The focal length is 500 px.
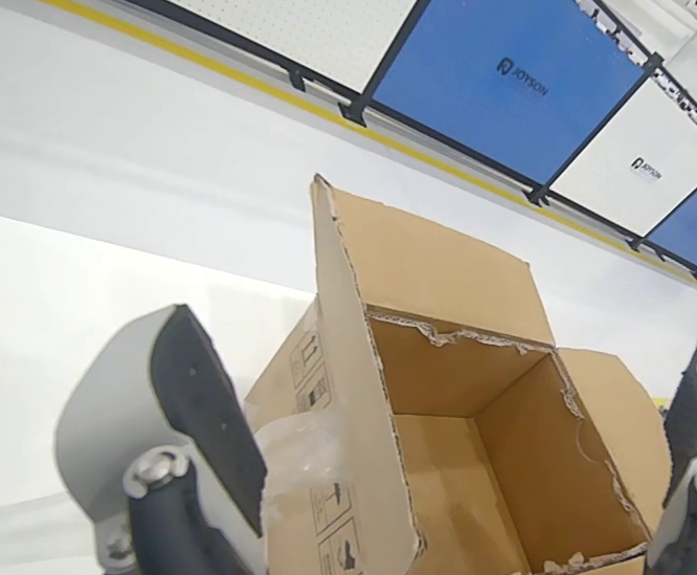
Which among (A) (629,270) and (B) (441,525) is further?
(A) (629,270)

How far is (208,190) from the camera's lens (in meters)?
1.70

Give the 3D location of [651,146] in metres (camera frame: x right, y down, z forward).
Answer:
(1.963, -0.943, 3.017)

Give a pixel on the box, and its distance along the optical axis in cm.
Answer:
(489, 457), 58.9 cm

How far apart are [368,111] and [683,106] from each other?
6.388 feet

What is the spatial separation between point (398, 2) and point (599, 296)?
6.151 ft

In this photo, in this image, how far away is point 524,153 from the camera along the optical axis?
117.22 inches

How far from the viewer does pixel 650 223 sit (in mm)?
3599

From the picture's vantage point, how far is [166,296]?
54.2 centimetres

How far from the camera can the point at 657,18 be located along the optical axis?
6.23 meters

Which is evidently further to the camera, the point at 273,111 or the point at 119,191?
the point at 273,111

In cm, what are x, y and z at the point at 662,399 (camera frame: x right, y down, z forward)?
(160.9, 57.5, 230.6)

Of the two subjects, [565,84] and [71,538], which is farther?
[565,84]

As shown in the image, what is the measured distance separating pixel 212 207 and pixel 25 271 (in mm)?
1189

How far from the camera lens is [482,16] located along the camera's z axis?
91.70 inches

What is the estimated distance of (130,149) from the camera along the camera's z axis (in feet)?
5.37

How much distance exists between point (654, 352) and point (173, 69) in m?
2.77

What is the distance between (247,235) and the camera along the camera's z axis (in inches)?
64.56
